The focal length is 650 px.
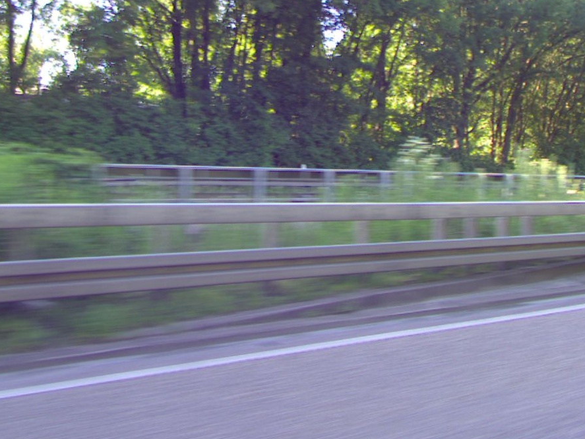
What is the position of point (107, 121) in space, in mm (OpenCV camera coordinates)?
(-7017, -3547, 23792)

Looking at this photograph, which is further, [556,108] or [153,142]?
[556,108]

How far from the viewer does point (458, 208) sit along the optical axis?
858 cm

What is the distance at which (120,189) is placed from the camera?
896cm

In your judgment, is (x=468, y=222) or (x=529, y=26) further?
(x=529, y=26)

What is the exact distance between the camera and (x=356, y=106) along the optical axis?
101ft

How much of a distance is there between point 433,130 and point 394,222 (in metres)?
28.1

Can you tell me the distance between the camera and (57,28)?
29139 mm

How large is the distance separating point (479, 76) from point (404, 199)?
116ft

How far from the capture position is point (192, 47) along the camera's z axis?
34.7m

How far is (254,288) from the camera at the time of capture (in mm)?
6685

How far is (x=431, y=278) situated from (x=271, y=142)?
19.9m

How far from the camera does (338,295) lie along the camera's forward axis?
6.98m

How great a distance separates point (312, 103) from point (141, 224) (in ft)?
79.2

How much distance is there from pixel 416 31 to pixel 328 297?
26.4 metres

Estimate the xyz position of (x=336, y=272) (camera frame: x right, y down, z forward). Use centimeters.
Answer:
(48, 59, 785)

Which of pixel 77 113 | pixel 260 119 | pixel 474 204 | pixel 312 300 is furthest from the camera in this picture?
pixel 260 119

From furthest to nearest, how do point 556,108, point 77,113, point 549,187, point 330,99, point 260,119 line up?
point 556,108 > point 330,99 > point 260,119 > point 77,113 > point 549,187

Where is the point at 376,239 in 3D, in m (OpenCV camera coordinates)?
(1.10, 0.25, 9.05)

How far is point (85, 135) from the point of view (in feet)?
77.1

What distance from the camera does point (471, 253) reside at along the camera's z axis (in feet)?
27.8

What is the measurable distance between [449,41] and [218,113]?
11367 millimetres

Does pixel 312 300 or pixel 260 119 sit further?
pixel 260 119
